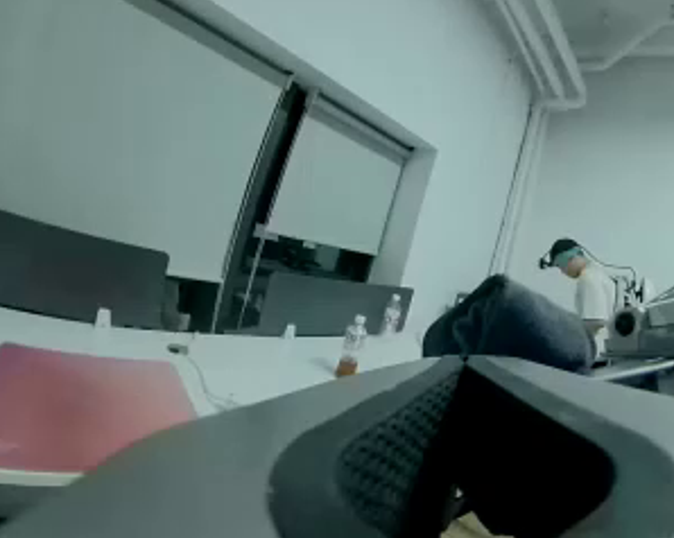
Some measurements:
estimated depth of pixel x=641, y=132: 1.62 meters.
pixel x=229, y=394 to pixel x=546, y=93 straight line: 2.69 meters.
deeper of pixel x=464, y=252 and pixel x=403, y=333: Pixel x=464, y=252.
nearer item, pixel x=229, y=394 vs pixel x=546, y=93: Pixel x=229, y=394.
viewer distance to pixel x=458, y=270: 1.97 meters.
